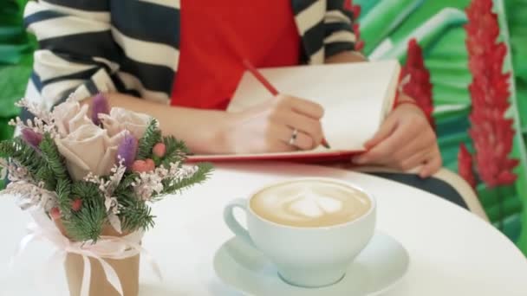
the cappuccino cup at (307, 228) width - 11.7 centimeters
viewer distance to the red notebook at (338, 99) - 118.6 centimeters
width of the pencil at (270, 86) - 0.8 centimeters
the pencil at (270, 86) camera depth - 120.2 centimeters
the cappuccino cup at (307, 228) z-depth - 80.2 centimeters
